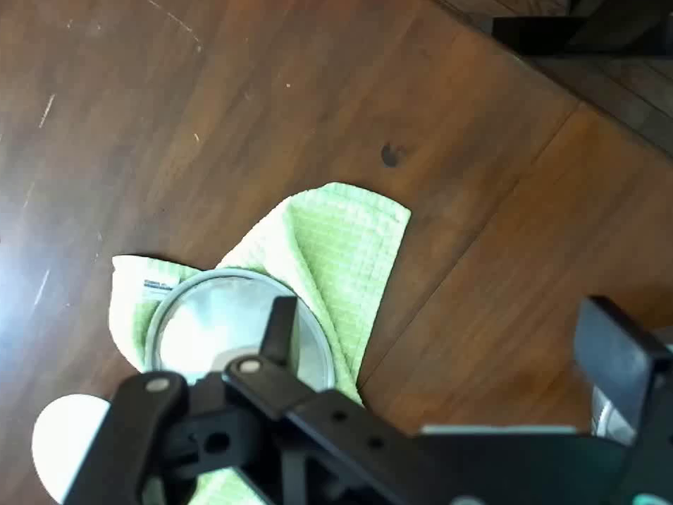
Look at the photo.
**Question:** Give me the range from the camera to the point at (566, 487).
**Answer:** About 0.082 m.

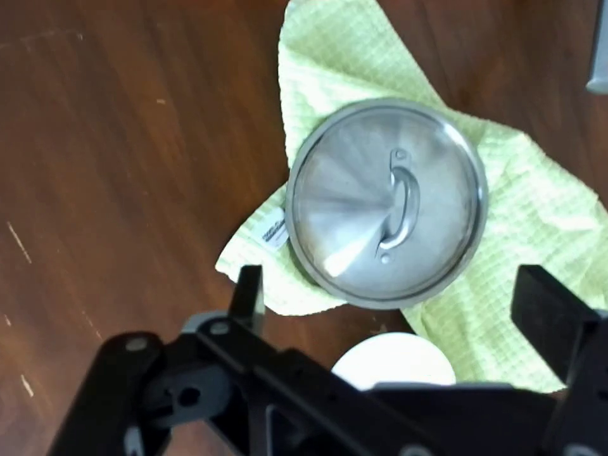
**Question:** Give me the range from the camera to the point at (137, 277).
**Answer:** About 0.391 m.

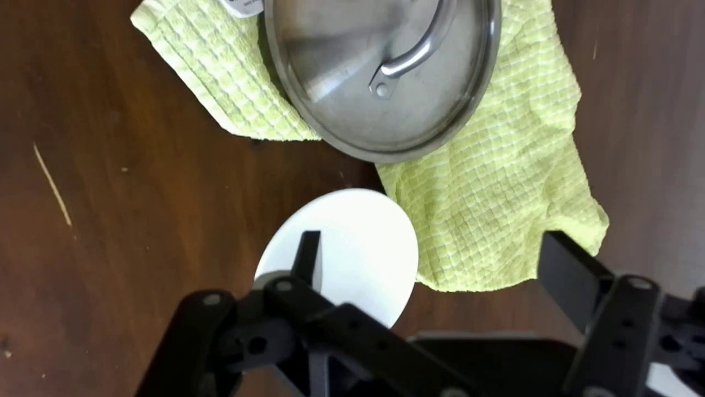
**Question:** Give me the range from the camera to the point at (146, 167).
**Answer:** About 0.231 m.

